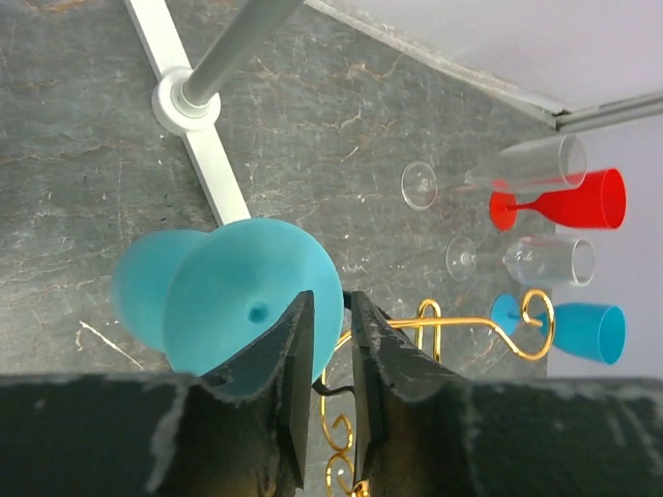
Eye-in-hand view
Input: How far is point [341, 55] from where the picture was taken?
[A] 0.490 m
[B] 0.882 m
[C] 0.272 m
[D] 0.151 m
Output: [A] 0.490 m
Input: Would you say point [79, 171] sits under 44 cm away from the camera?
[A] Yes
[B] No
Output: [A] Yes
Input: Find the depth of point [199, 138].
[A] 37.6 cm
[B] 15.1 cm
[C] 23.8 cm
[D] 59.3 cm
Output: [A] 37.6 cm
